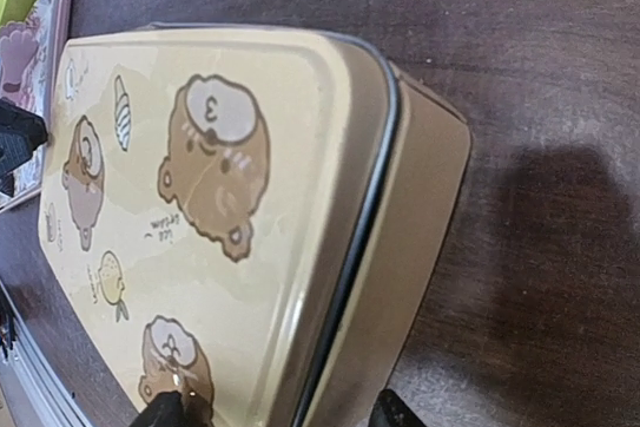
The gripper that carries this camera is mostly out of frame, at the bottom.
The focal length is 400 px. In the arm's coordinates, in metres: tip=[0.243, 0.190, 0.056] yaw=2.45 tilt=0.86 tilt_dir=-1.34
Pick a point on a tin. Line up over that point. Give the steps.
Tin: pixel (239, 223)
Going straight down, the gripper lands at: (275, 411)
Gap right in the picture: about 0.008 m (measured parallel to the ground, though from here the point appears left of the landing spot)
Gap up in the picture: about 0.048 m
Picture right, in the arm's axes = (cos(yaw), sin(yaw)) = (cos(2.45), sin(2.45)) = (-0.770, 0.638)
Picture up, in the arm's axes = (-sin(yaw), cos(yaw)) = (-0.638, -0.770)
Move = gap right * picture right + gap up * picture up = 0.008 * (-0.770, 0.638) + 0.048 * (-0.638, -0.770) = (-0.037, -0.032) m
Goal = tip + move = (0.243, 0.190) + (-0.037, -0.032) = (0.206, 0.158) m
Distance to move = sqrt((-0.037)^2 + (-0.032)^2) = 0.049 m
Lined up before the move (within 0.02 m)? 0.049 >= 0.02, so no
